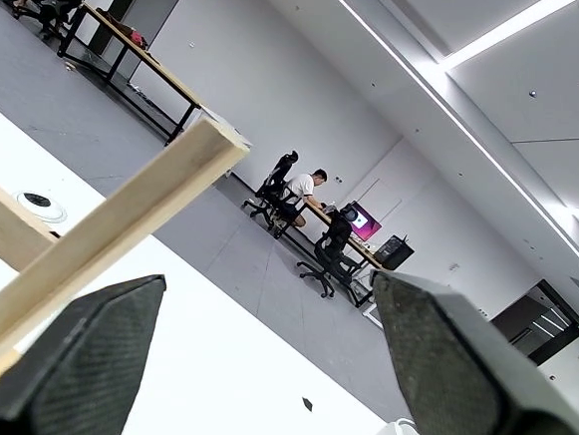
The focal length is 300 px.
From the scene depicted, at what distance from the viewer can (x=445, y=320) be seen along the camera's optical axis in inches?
2.38

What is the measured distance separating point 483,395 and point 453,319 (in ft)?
0.05

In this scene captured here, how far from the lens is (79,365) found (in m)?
0.05

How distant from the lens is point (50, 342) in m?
0.05

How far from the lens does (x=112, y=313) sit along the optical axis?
6.5 cm

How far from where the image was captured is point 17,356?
0.20 meters

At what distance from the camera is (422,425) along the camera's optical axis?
0.225 ft

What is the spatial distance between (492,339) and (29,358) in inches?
3.35

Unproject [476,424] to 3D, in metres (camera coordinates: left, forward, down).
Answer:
(-0.033, 0.051, 0.037)

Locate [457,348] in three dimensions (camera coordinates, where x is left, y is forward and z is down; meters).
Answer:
(-0.032, 0.056, 0.025)

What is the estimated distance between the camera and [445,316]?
61mm

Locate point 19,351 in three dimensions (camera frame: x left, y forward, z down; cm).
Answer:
(20.1, 20.7, 9.9)

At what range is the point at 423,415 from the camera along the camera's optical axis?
67 mm

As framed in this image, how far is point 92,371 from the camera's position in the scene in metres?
0.06
